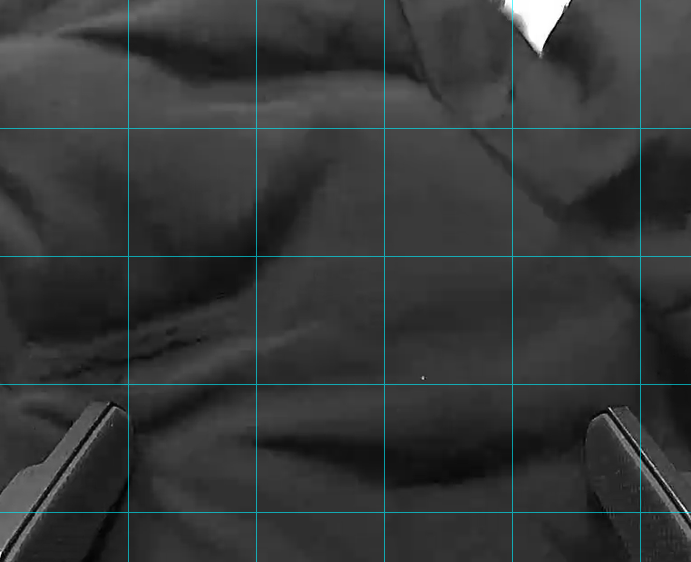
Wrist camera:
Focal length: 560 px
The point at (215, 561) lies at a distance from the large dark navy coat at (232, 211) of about 78 mm.
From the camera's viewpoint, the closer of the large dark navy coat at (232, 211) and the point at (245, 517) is the point at (245, 517).
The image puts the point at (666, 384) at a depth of 130 mm.
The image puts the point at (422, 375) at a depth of 119 mm.
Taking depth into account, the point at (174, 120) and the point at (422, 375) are 89 mm apart.
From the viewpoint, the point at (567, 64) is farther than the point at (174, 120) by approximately 44 mm.
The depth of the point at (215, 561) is 100 mm.
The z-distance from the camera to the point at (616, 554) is 106 mm.
